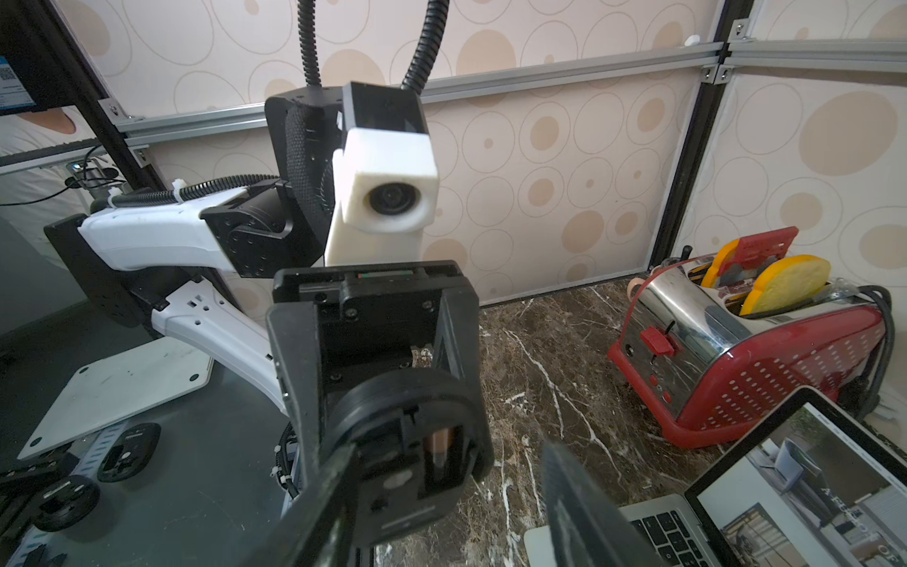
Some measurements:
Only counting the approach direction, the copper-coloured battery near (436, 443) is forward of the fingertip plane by 1.5 cm.
